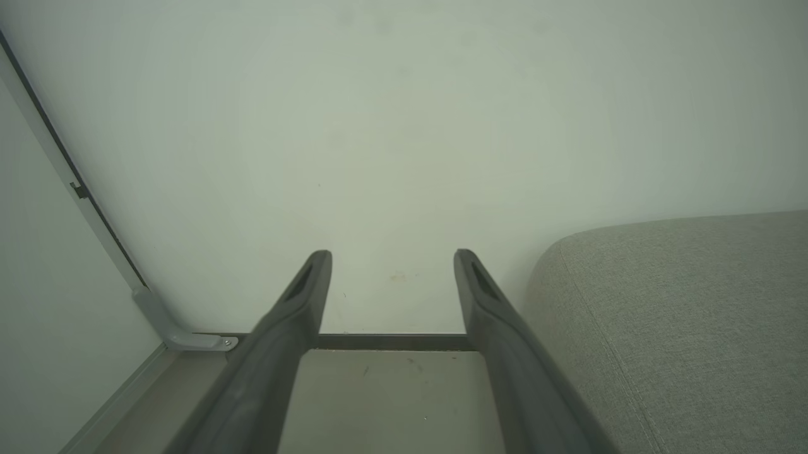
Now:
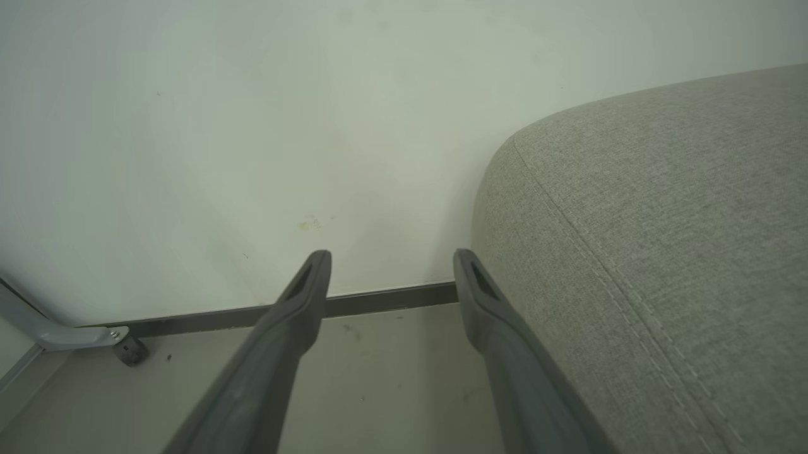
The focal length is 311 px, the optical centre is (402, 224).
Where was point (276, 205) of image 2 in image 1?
[379, 263]
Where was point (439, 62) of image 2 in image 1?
[512, 189]
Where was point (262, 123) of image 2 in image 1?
[385, 211]
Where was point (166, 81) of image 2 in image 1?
[330, 179]
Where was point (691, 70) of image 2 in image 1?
[687, 209]
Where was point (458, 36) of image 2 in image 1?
[527, 176]
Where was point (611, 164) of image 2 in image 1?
[617, 283]
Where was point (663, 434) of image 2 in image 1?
[623, 414]
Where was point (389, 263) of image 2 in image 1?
[453, 314]
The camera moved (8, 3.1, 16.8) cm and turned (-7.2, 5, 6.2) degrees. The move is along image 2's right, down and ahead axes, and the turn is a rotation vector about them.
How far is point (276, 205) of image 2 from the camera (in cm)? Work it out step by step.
Match in image 1: (379, 263)
Lens distortion: small
Without the rotation = (379, 263) rotated by (7.2, -5, -6.2) degrees = (354, 228)
Disparity in x = 354 - 276 = 78 px
Pixels from centre = 354 - 402 = -48 px
Depth = (focal length × move right - pixels from centre × move ahead) / disparity = (311 × 8 - (-48) × 16.8) / 78 = (2488 - (-806.4)) / 78 = 3294.4 / 78 = 42.2 cm
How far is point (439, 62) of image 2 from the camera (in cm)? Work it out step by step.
Match in image 1: (512, 189)
Lens distortion: small
Without the rotation = (512, 189) rotated by (7.2, -5, -6.2) degrees = (478, 140)
Disparity in y = 140 - 62 = 78 px
Pixels from centre = 140 - 224 = -84 px
Depth = (focal length × move down - pixels from centre × move ahead) / disparity = (311 × 3.1 - (-84) × 16.8) / 78 = (964.1 - (-1411.2)) / 78 = 2375.3 / 78 = 30.5 cm
